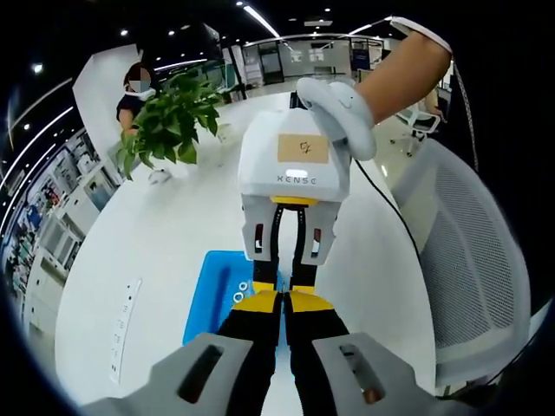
(1) farther from camera: the spot at <415, 123> than the container at <212, 299>? (yes/no)
Solution: yes
(2) farther from camera: the spot at <416, 237> than the spot at <323, 196>? (yes/no)
Solution: yes
(3) farther from camera: the spot at <186, 255> than the spot at <414, 282>? (yes/no)
Solution: yes
(4) farther from camera: the spot at <165, 177> than the spot at <363, 292>? (yes/no)
Solution: yes
